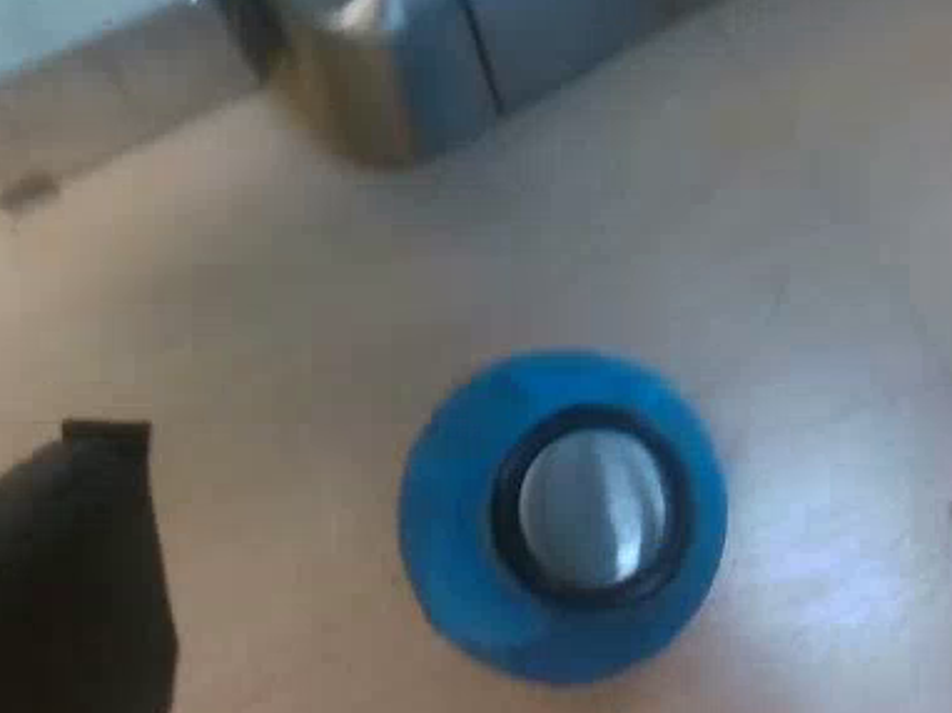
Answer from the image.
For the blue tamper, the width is 1.9 inches.
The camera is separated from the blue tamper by 6.9 inches.
